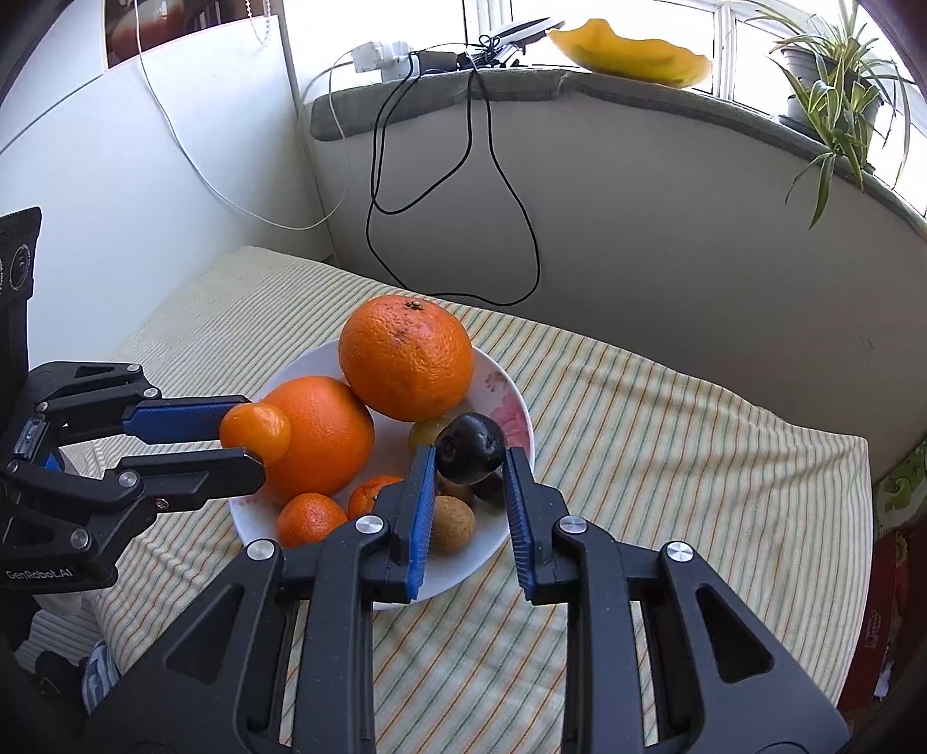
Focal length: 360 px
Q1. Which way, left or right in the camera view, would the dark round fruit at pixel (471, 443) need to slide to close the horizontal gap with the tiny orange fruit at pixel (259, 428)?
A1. left

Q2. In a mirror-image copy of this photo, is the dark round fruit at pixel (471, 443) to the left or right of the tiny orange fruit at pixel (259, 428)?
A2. left

